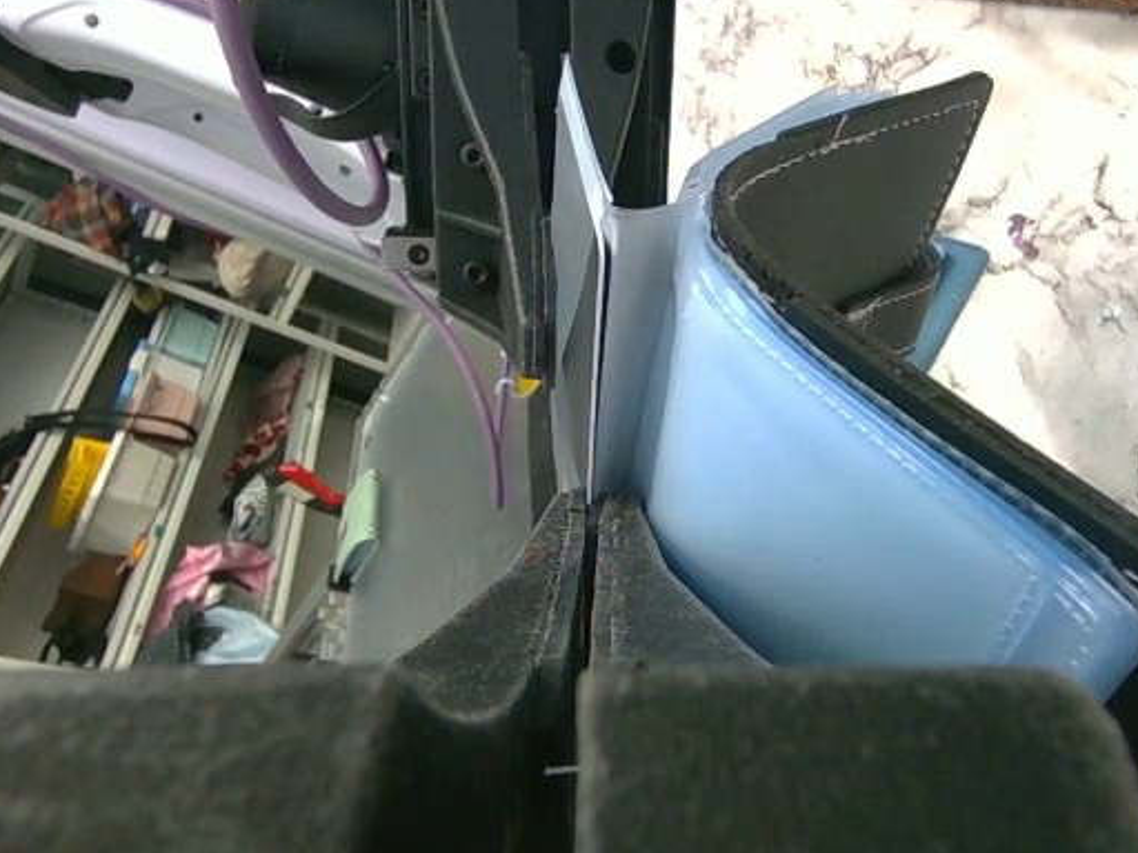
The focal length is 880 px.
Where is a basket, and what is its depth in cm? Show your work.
Location: (90, 452)
Edges: (62, 528), (92, 439)
Apparent size = √((92 - 62)² + (528 - 439)²) = 94 px
Actual size ≈ 23.1 cm
Distance from the camera = focal length · actual size / apparent size = 880 · 23.1 / 94 = 216.3 cm
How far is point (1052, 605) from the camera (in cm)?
8.1
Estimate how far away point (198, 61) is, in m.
0.36
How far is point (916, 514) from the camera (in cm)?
9.0
